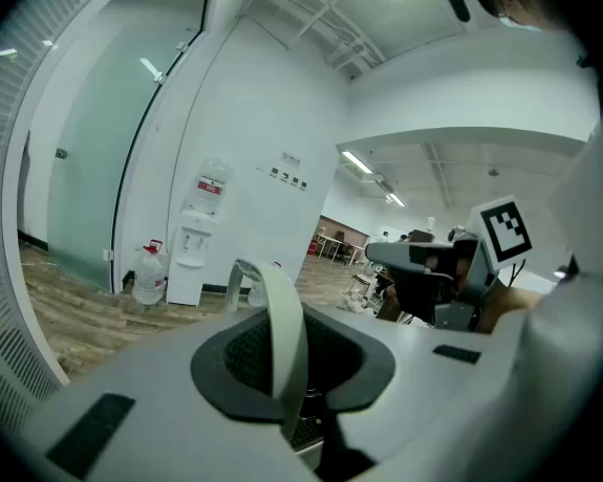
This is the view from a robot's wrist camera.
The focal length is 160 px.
Q: depth of the handle @ (284,324)
Report lengths in m. Round it.
A: 0.1 m
Q: Tell me the distance from the viewpoint to the surface at (209,157). Report lengths in m. Round it.
A: 1.0 m
Q: Work out how far the surface at (218,246) is from the handle @ (284,324). Report lengths in m. Round it.
A: 1.5 m
Q: What's the depth of the surface at (262,190) in this frame? Report lengths in m. Round it.
A: 1.5 m
Q: How far is the surface at (262,190) away from the surface at (349,177)? Report lengths in m. Round it.
A: 4.1 m
Q: How far do you reckon the surface at (160,248) is from the surface at (238,210)? Report lengths in m. Round it.
A: 0.8 m
Q: Tell me how far into the scene the surface at (218,246) sits, measured from the camera. Report lengths in m. Round it.
A: 1.4 m
